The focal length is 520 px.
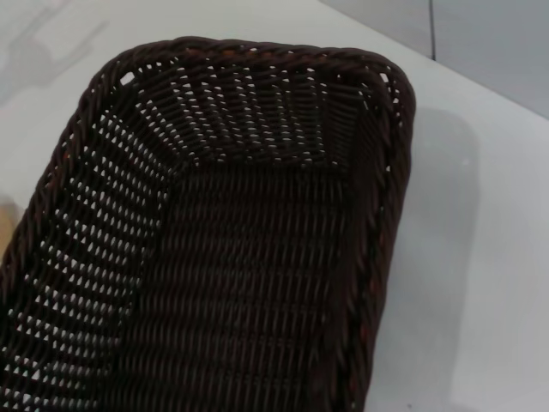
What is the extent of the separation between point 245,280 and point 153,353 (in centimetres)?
8.2

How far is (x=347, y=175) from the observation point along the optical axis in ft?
1.24

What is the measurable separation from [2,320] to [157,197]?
0.467 feet

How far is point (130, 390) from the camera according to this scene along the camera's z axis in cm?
36.0

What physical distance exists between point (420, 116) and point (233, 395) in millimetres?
240

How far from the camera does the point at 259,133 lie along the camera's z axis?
381 millimetres

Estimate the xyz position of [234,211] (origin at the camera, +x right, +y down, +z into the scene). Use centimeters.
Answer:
(-3.5, 0.3, 39.7)

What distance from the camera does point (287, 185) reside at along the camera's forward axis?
0.39 meters

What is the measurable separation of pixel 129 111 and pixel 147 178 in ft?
0.19

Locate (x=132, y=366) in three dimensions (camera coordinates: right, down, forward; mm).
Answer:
(-104, 112, 367)

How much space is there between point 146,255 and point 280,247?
4.22 inches

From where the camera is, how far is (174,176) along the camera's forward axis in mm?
422

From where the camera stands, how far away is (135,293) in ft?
1.28

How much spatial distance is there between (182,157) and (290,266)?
0.428ft

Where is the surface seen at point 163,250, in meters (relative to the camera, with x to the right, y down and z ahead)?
(-0.090, 0.033, 0.401)

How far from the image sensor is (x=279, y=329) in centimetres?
34.9

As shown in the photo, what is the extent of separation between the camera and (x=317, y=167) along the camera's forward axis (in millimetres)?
390

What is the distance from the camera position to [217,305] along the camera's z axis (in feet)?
1.21
